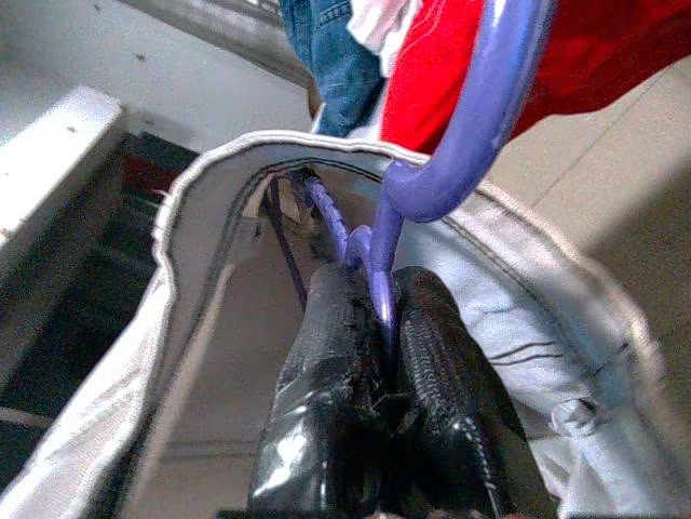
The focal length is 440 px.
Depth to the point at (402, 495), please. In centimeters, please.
It's roughly 6.2 centimeters from the lens.
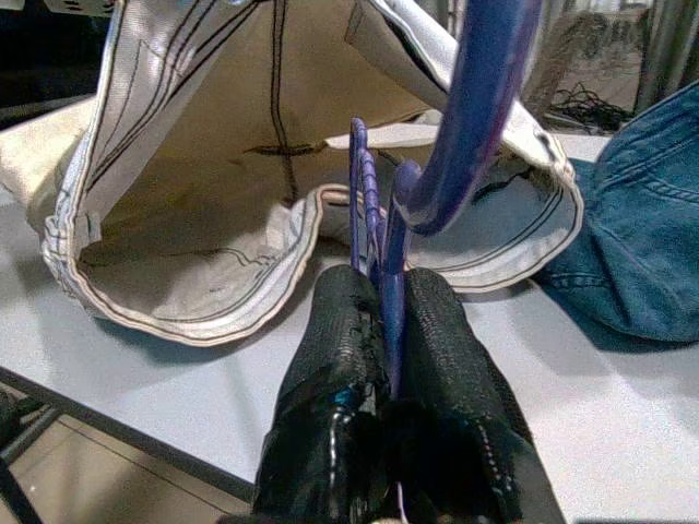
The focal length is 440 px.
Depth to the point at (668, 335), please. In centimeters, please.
It's roughly 22.7 centimeters from the lens.
